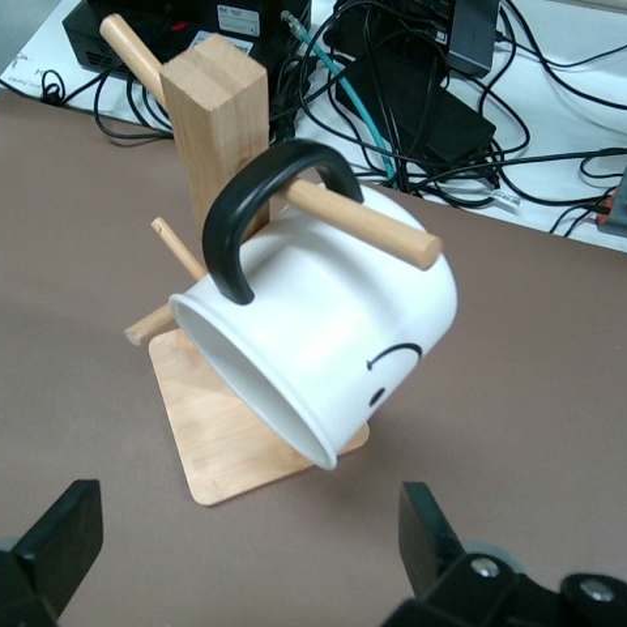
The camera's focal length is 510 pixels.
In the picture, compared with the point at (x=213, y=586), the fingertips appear higher.
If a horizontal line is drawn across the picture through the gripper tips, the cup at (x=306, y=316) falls above it.
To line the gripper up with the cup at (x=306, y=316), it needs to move 1.9 cm to the right.
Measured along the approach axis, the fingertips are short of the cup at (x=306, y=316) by 1.7 cm.
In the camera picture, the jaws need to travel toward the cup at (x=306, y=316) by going up.
